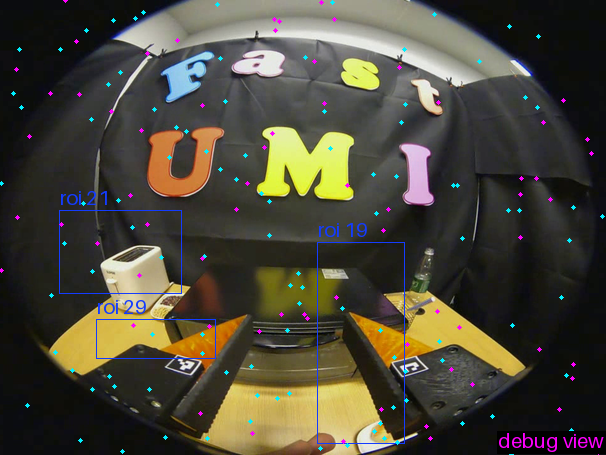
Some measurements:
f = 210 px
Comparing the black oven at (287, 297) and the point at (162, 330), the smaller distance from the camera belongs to the black oven at (287, 297).
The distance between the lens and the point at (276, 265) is 66.6cm.
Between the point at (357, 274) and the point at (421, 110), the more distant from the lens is the point at (421, 110).
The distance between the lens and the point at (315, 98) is 62.8cm.
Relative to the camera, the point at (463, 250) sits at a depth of 74.3cm.
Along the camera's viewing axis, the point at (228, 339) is 9.7cm out.
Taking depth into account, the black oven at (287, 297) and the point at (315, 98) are 77.1cm apart.
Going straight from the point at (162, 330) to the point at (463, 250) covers 118.8cm.
